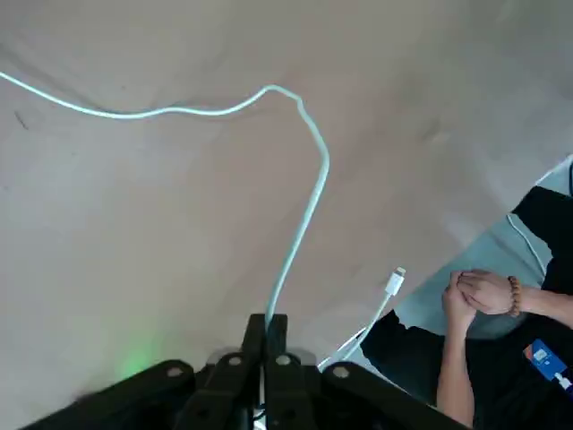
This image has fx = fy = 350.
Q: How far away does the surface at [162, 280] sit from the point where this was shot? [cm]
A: roughly 47 centimetres
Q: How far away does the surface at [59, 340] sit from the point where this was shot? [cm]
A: roughly 51 centimetres
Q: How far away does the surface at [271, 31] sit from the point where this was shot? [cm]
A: roughly 35 centimetres
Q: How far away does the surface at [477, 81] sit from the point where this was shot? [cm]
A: roughly 38 centimetres
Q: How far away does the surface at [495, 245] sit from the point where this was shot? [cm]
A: roughly 131 centimetres
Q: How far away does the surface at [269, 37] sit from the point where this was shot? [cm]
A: roughly 35 centimetres
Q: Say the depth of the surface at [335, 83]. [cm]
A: roughly 37 centimetres
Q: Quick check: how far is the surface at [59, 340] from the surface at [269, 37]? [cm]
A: roughly 51 centimetres
